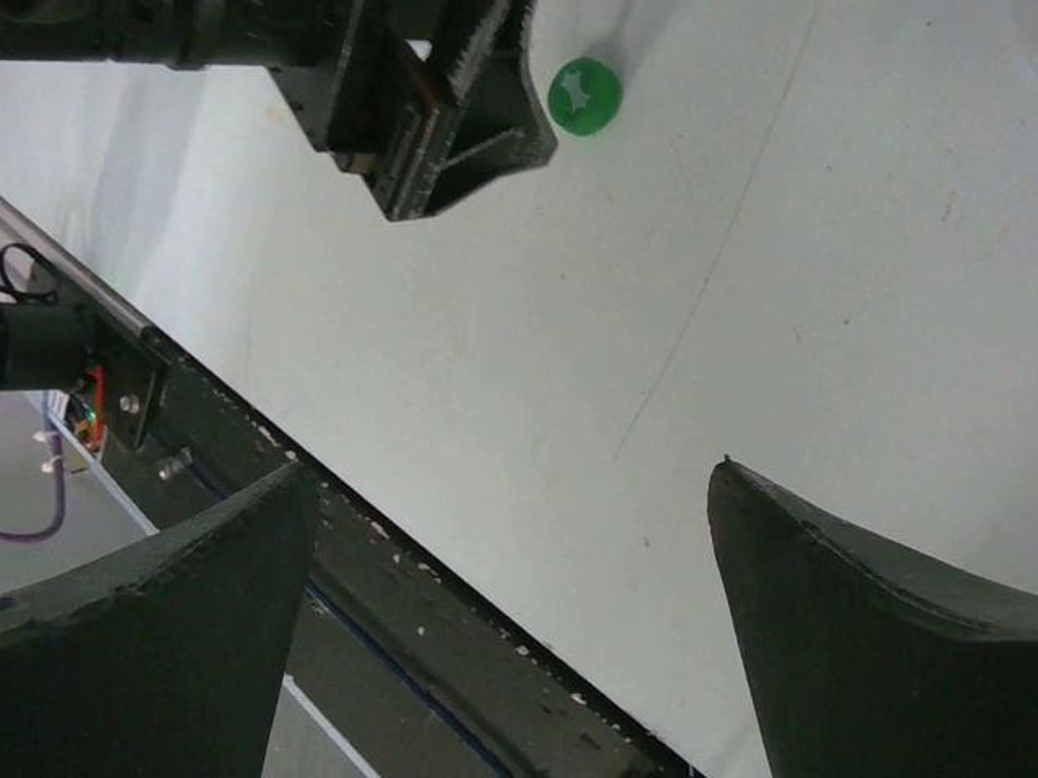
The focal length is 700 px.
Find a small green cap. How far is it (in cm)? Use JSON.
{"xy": [586, 88], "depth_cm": 28.6}
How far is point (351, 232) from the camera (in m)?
0.378
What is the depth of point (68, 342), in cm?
49.0
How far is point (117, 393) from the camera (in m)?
0.495
